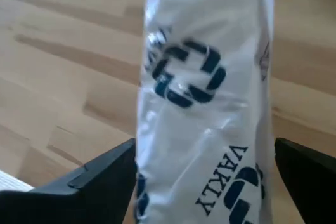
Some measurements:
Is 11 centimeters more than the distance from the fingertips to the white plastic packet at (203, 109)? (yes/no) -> yes
